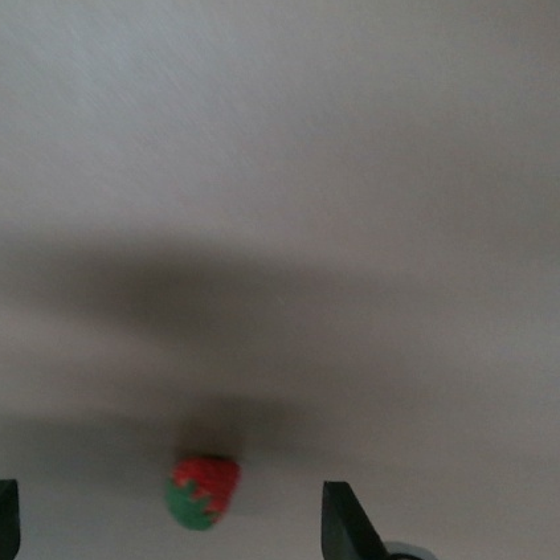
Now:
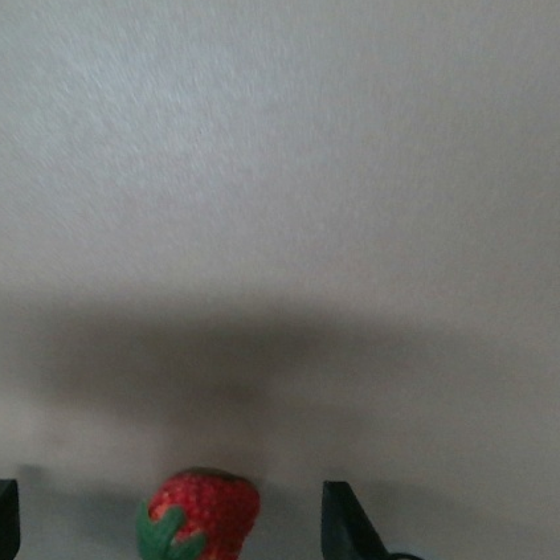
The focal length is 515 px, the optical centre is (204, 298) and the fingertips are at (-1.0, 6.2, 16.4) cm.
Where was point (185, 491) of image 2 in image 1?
[196, 470]
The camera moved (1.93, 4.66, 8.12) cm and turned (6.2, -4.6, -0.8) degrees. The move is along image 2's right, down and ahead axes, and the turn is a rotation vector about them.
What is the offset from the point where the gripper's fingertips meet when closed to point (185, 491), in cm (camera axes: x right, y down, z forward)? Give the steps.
Same point in image 1: (196, 470)
Lens distortion: small
Without the rotation = (196, 470) rotated by (-6.2, 4.6, 0.8) degrees = (235, 535)
Disparity in x = 235 - 185 = 50 px
Pixels from centre = 235 - 204 = 31 px
Depth = (focal length * move right - pixels from centre * move ahead) / disparity = (515 * 1.93 - 31 * 8.12) / 50 = (993.95 - 251.72) / 50 = 742.23 / 50 = 14.8 cm
Right of the camera = (x - centre x) * depth / focal length = (185 - 204) * 14.8 / 515 = -0.5 cm
Down from the camera = (y - centre y) * depth / focal length = (491 - 298) * 14.8 / 515 = 5.5 cm
Offset = (right, down, depth) - fingertips = (-0.5, 5.5, 14.8) - (-1.0, 6.2, 16.4) = (0.5, -0.7, -1.6) cm
Would the fingertips close on that exact spot? yes
